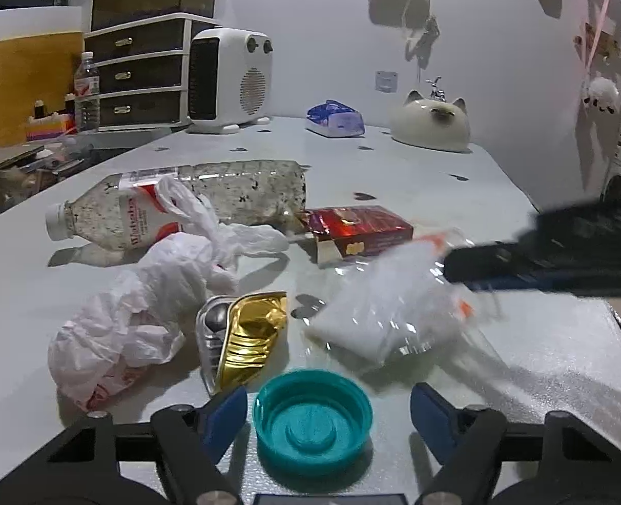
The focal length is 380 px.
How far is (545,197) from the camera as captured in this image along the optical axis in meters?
0.924

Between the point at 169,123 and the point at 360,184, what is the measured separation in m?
0.597

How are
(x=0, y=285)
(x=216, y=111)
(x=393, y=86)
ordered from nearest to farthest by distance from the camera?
1. (x=0, y=285)
2. (x=216, y=111)
3. (x=393, y=86)

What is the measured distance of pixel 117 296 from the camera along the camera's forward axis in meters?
0.160

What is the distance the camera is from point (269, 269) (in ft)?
0.939

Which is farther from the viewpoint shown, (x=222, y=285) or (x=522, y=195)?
(x=522, y=195)

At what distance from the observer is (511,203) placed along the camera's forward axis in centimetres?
49.3

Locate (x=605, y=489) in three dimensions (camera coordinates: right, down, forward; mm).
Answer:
(56, 43, 45)

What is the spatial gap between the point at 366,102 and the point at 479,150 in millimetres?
318

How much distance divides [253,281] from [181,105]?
2.444 ft

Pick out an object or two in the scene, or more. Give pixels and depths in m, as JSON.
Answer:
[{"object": "teal lid", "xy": [313, 423], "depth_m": 0.143}]

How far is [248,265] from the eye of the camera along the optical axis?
291 mm

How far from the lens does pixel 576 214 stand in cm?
10.9

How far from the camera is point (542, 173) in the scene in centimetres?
90.0

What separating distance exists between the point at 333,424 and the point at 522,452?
8.3 cm

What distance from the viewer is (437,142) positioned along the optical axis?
0.755 m

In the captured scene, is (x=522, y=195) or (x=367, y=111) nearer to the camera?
(x=522, y=195)

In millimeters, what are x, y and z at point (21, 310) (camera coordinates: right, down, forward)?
(-213, 35, 221)
